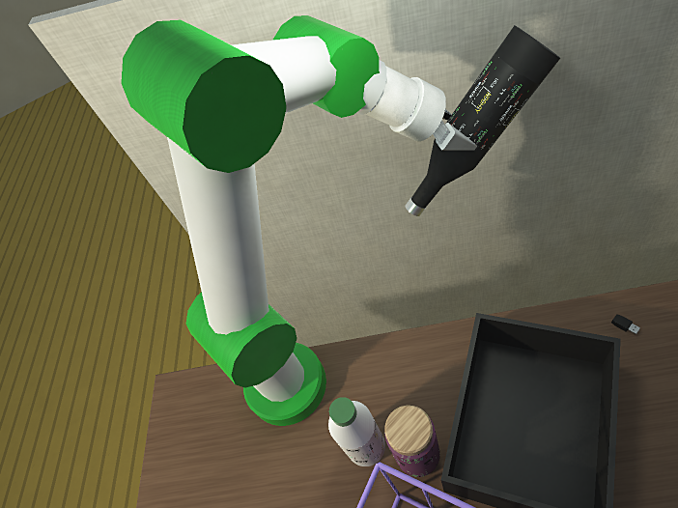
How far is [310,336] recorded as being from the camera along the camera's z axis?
152.4 cm

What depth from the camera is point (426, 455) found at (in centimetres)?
57.2

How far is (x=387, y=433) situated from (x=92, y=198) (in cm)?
244.8

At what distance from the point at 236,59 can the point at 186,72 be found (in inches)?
1.43

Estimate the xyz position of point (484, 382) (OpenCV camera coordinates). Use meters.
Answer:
(0.208, 0.184, 0.698)

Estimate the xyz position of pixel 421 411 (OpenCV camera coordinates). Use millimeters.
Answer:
(97, 186, 576)

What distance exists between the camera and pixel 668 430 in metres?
0.61

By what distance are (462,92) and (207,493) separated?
752 millimetres

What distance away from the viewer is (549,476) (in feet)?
2.00

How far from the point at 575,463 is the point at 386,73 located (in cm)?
54.7

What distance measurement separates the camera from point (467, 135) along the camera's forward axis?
703mm

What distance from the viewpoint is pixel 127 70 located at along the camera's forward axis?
409 mm

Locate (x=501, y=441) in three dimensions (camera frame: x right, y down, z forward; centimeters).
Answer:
(21.7, 25.0, 64.7)

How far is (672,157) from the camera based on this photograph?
3.360ft

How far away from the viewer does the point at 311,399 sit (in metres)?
0.71

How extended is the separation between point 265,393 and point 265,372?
10.5cm

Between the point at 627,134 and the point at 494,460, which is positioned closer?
the point at 494,460

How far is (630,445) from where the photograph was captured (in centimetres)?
61.3

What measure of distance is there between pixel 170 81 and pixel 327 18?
0.44 meters

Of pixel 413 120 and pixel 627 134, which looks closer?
pixel 413 120
